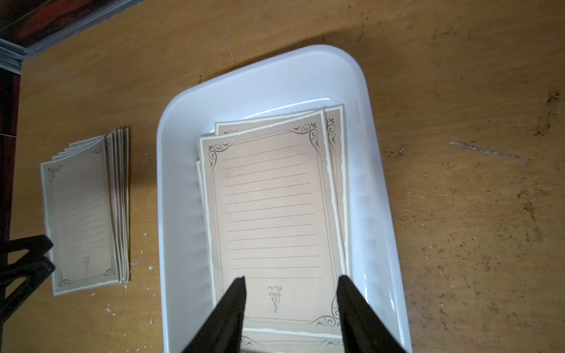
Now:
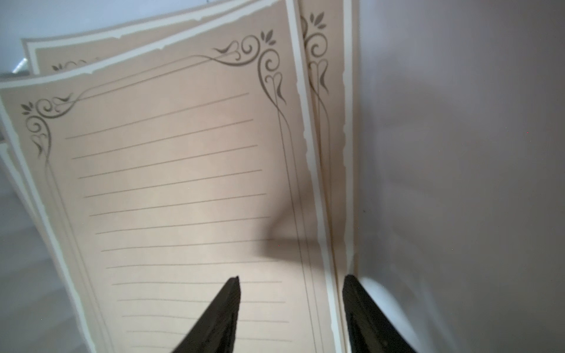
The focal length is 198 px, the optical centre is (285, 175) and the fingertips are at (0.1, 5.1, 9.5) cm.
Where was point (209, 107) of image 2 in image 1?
[288, 148]
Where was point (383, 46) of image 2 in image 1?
[354, 129]
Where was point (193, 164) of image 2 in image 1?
[278, 171]
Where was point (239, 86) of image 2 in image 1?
[301, 141]
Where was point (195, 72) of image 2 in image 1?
[284, 136]
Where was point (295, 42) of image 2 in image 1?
[323, 127]
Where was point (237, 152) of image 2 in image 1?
[298, 165]
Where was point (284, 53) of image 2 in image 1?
[319, 130]
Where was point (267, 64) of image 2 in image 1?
[313, 133]
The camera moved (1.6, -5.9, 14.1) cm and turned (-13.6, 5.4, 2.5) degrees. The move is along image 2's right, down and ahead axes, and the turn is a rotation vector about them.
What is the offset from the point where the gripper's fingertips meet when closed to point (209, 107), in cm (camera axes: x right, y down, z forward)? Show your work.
Match in image 1: (288, 148)
Lens distortion: small
Corrected for the turn = (288, 148) rotated by (13.6, -5.4, -2.5) degrees = (266, 98)
Disparity in x = 266 - 209 = 57 px
Pixels from centre = 266 - 285 = -19 px
Depth = (focal length * move right - pixels from centre * move ahead) / disparity = (198 * 1.6 - (-19) * 14.1) / 57 = (316.8 - (-267.9)) / 57 = 584.7 / 57 = 10.3 cm
Right of the camera ≈ -4.0 cm
Down from the camera ≈ -3.3 cm
From the fingertips = (right, down, depth) - fingertips = (-4.0, -3.3, 10.3) - (0.1, 5.1, 9.5) = (-4.1, -8.4, 0.8) cm
Between the fingers? no
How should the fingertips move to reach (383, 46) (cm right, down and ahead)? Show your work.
Match in image 1: (354, 129)
Lens distortion: small
Corrected for the turn = (354, 129) rotated by (13.6, -5.4, -2.5) degrees = (336, 75)
Disparity in x = 336 - 383 = -47 px
Pixels from centre = 336 - 285 = 51 px
Depth = (focal length * move right - pixels from centre * move ahead) / disparity = (198 * 1.6 - 51 * 14.1) / (-47) = (316.8 - 719.1) / (-47) = -402.3 / (-47) = 8.6 cm
Right of the camera ≈ 4.2 cm
Down from the camera ≈ -5.2 cm
From the fingertips = (right, down, depth) - fingertips = (4.2, -5.2, 8.6) - (0.1, 5.1, 9.5) = (4.1, -10.3, -0.9) cm
Between the fingers? no
